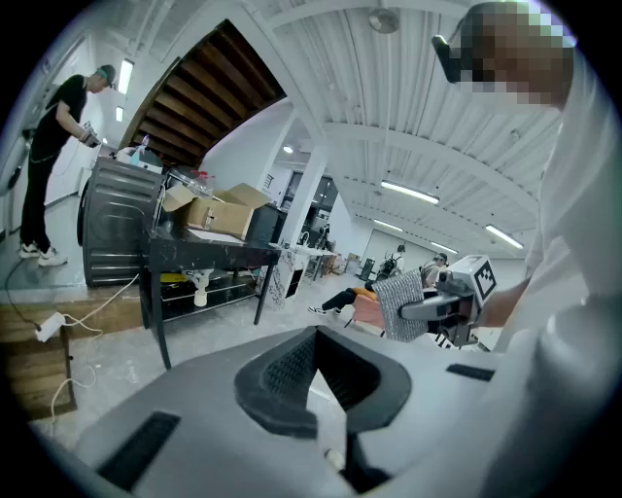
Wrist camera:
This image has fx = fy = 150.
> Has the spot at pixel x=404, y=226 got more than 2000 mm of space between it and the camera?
Yes.
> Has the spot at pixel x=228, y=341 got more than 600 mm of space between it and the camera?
Yes.
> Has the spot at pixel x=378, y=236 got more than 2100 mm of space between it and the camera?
Yes.
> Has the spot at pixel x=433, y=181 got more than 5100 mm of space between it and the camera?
No.
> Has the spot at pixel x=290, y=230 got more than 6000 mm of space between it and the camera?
No.
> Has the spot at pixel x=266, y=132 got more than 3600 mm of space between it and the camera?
No.
